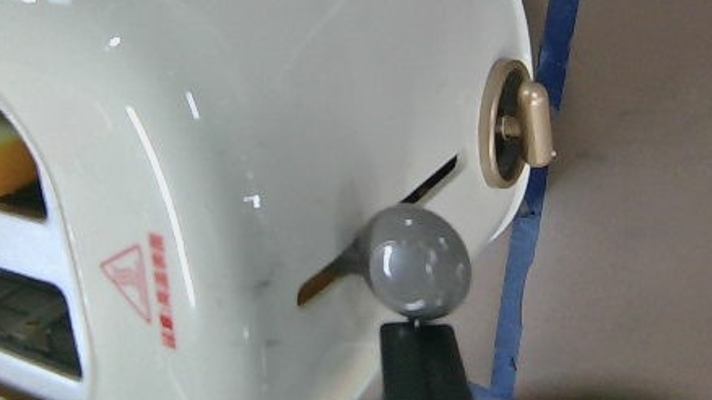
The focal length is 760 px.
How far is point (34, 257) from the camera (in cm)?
17.4
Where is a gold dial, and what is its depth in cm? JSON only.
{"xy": [516, 127], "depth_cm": 22.7}
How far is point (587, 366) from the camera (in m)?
0.289
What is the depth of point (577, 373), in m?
0.292
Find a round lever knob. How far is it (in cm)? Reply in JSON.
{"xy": [418, 262], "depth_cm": 15.3}
